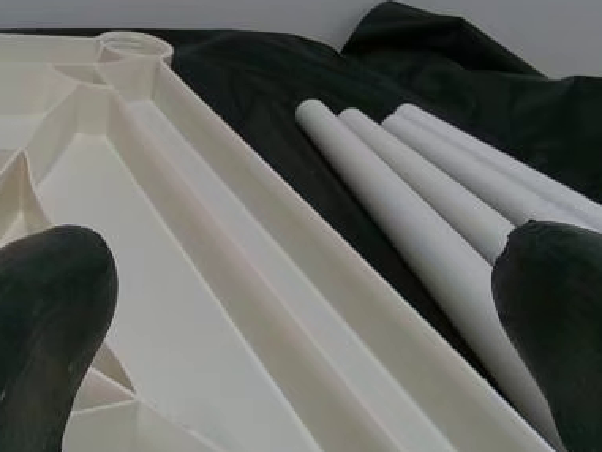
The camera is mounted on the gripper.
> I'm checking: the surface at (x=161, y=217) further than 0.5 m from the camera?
Nope
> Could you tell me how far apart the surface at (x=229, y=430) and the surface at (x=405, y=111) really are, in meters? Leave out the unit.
0.363
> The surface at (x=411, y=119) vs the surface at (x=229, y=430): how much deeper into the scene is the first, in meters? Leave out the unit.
0.299
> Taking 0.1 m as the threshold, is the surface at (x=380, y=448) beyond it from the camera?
Yep
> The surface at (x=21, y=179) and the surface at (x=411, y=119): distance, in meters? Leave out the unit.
0.319
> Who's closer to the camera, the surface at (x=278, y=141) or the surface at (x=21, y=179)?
surface at (x=21, y=179)
